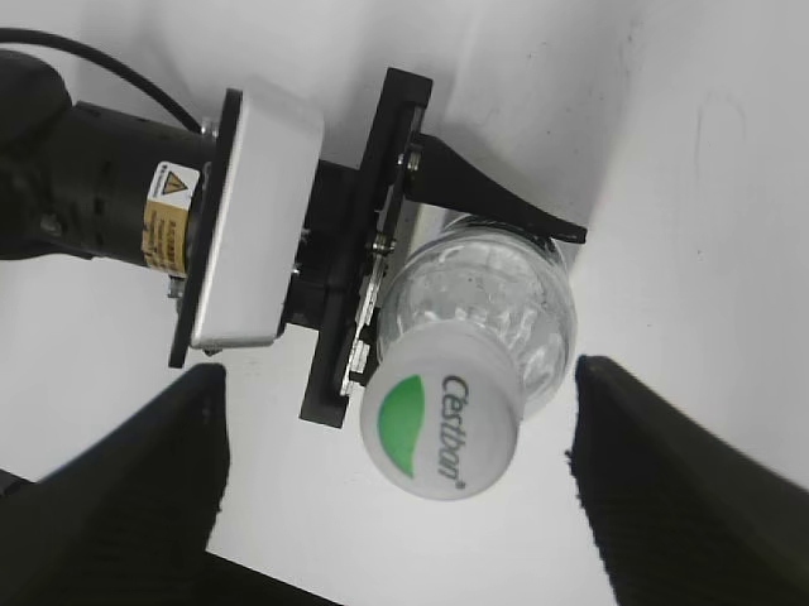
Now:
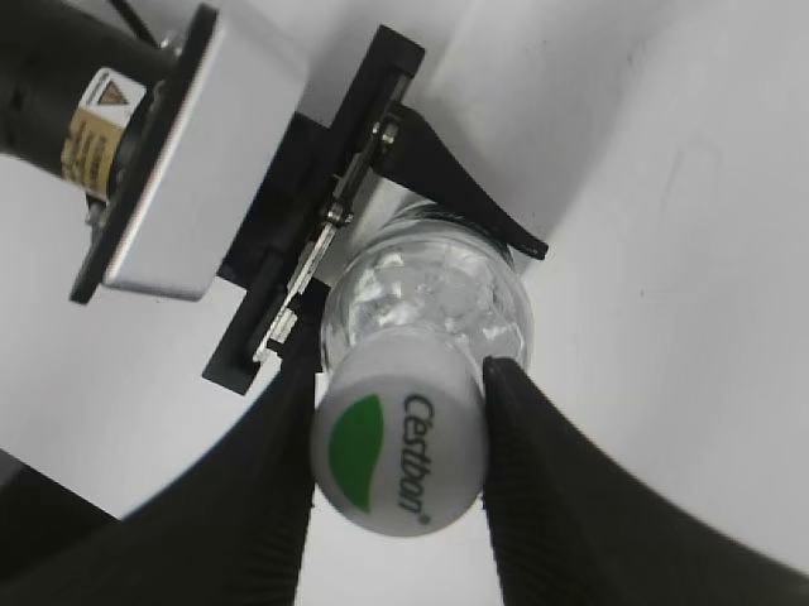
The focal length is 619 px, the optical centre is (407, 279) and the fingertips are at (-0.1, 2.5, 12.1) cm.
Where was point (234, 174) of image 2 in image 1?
[276, 226]
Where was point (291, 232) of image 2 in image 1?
[343, 269]
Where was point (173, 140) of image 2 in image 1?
[223, 209]
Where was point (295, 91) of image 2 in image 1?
[315, 144]
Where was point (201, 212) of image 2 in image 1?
[256, 265]
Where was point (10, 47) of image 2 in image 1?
[85, 165]
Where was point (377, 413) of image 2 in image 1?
[419, 393]
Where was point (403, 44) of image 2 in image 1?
[412, 80]
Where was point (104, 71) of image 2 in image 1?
[163, 164]
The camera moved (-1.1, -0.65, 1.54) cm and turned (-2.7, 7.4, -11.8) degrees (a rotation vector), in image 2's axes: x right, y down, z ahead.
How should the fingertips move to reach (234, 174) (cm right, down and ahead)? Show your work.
Match in image 1: (276, 226)
Lens distortion: small
With the camera's turn undone = (276, 226) rotated by (2.7, -7.4, 11.8) degrees = (207, 159)
Disparity in x = 207 - 234 = -27 px
Pixels from centre = 207 - 407 = -200 px
Depth = (focal length × move right - pixels from centre × move ahead) / disparity = (619 × (-1.1) - (-200) × 1.54) / (-27) = (-680.9 - (-308)) / (-27) = -372.9 / (-27) = 13.8 cm
Right of the camera = (x - centre x) × depth / focal length = (234 - 407) × 13.8 / 619 = -3.9 cm
Down from the camera = (y - centre y) × depth / focal length = (174 - 279) × 13.8 / 619 = -2.3 cm
Offset = (right, down, depth) - fingertips = (-3.9, -2.3, 13.8) - (-0.1, 2.5, 12.1) = (-3.8, -4.8, 1.7) cm
Between the fingers? no
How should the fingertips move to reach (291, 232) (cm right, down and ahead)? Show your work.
Match in image 1: (343, 269)
Lens distortion: small
With the camera's turn undone = (343, 269) rotated by (2.7, -7.4, 11.8) degrees = (268, 218)
Disparity in x = 268 - 291 = -23 px
Pixels from centre = 268 - 407 = -139 px
Depth = (focal length × move right - pixels from centre × move ahead) / disparity = (619 × (-1.1) - (-139) × 1.54) / (-23) = (-680.9 - (-214.06)) / (-23) = -466.84 / (-23) = 20.3 cm
Right of the camera = (x - centre x) × depth / focal length = (291 - 407) × 20.3 / 619 = -3.8 cm
Down from the camera = (y - centre y) × depth / focal length = (232 - 279) × 20.3 / 619 = -1.5 cm
Offset = (right, down, depth) - fingertips = (-3.8, -1.5, 20.3) - (-0.1, 2.5, 12.1) = (-3.7, -4.0, 8.2) cm
Between the fingers? no
